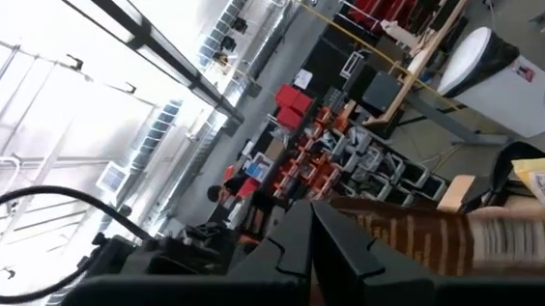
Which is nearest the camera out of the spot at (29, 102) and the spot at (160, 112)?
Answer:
The spot at (29, 102), I think.
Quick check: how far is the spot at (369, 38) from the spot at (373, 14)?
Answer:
~1.0ft
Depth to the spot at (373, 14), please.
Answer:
About 14.5ft from the camera.
